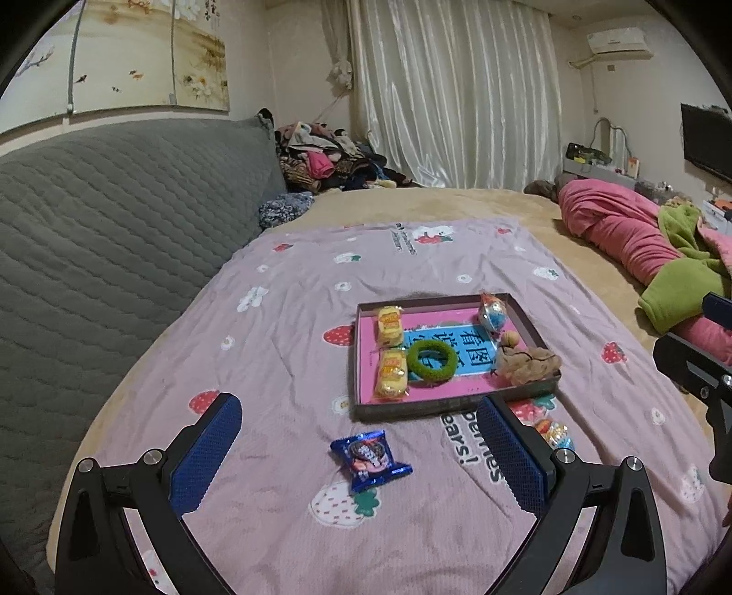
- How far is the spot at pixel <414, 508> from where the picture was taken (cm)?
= 24.7
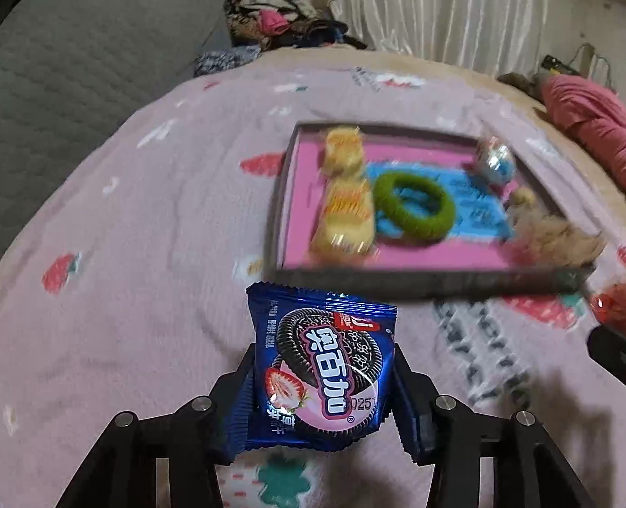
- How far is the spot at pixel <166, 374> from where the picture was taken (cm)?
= 14.3
